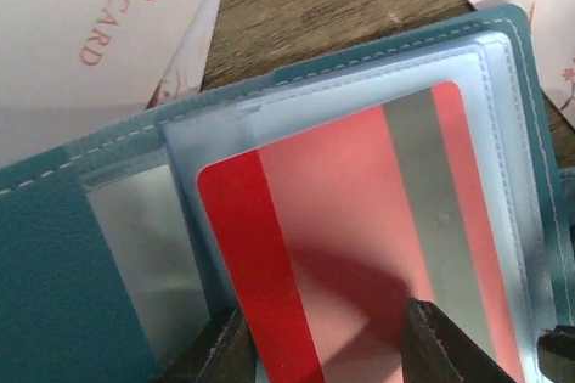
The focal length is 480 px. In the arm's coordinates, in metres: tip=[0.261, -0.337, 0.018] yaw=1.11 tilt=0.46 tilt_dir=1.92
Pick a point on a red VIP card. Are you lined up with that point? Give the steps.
Red VIP card: pixel (337, 219)
Spot straight below the gripper: (330, 330)
Offset right in the image ≈ 0.001 m
Offset up in the image ≈ 0.023 m
Image right, in the arm's axes = (cos(yaw), sin(yaw)) = (cos(1.11), sin(1.11)) = (0.445, 0.896)
Image up, in the arm's axes = (-sin(yaw), cos(yaw)) = (-0.896, 0.445)
Move = offset right * image right + offset up * image up = 0.001 * (0.445, 0.896) + 0.023 * (-0.896, 0.445) = (-0.020, 0.011) m
Target = tip + move = (0.261, -0.337) + (-0.020, 0.011) = (0.241, -0.326) m
Distance to move = sqrt((-0.020)^2 + 0.011^2) = 0.023 m
Lined up (within 0.02 m)? 0.023 >= 0.02, so no
